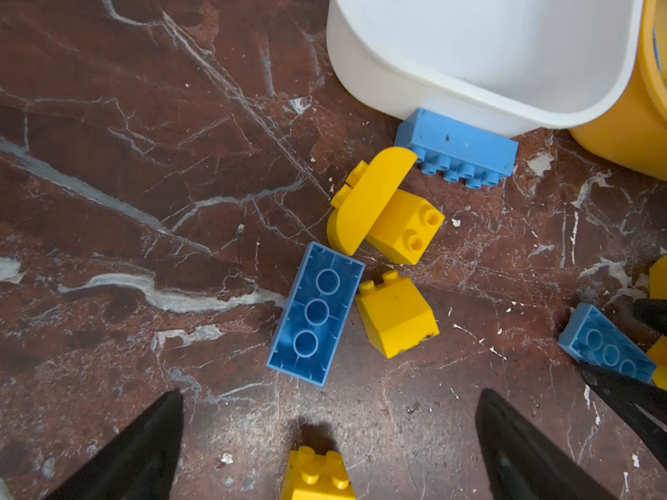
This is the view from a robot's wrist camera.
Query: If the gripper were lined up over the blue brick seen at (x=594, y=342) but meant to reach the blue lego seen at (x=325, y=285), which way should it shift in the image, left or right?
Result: Left.
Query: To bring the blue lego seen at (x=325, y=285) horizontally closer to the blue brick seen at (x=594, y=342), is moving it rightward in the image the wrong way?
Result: No.
